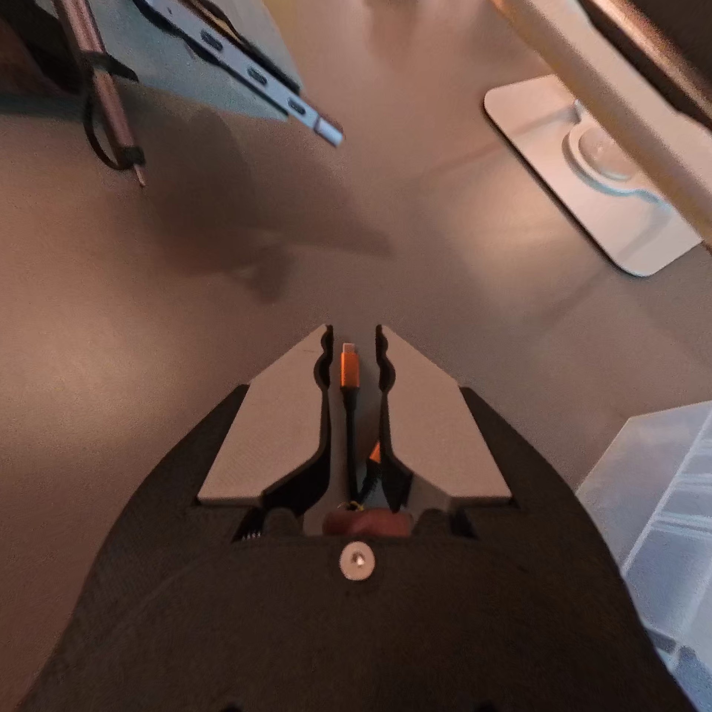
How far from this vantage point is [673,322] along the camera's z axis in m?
0.243

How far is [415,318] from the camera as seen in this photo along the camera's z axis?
0.653 feet

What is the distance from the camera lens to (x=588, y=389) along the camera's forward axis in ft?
0.677

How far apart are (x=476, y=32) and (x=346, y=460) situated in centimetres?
46.1

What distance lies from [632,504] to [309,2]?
46.8cm

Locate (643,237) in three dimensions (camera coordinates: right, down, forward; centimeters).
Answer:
(25.3, -10.4, 26.3)

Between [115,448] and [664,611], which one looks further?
[115,448]

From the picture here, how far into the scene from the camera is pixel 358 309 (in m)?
0.193

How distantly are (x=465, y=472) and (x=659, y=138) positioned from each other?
0.219 m

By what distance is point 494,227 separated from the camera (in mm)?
239

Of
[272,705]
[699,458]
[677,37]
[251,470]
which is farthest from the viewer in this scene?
[677,37]

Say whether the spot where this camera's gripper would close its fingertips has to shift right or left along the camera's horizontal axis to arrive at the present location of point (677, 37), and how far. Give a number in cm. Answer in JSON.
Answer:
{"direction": "right", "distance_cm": 17.2}

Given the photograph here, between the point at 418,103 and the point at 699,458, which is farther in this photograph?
the point at 418,103

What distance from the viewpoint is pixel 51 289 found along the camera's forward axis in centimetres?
16.1

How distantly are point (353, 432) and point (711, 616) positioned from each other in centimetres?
13.7

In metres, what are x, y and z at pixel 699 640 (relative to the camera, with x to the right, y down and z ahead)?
(0.103, 0.086, 0.090)

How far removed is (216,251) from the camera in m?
0.186

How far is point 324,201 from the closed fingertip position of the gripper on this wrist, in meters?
0.117

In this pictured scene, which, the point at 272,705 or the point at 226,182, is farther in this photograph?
the point at 226,182

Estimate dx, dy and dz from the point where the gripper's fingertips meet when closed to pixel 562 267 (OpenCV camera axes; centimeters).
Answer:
(16.6, -5.6, 8.6)

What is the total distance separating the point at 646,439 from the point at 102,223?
346 mm

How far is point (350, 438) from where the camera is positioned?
0.160 m

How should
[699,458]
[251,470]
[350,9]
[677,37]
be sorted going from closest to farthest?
[251,470] → [699,458] → [677,37] → [350,9]

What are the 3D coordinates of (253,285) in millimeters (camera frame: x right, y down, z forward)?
(-63, -43, 184)

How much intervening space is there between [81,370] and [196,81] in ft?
0.480

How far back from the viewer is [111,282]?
0.552ft

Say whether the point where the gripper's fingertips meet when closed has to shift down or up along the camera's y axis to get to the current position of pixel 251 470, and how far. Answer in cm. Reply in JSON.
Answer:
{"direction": "down", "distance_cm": 4.1}
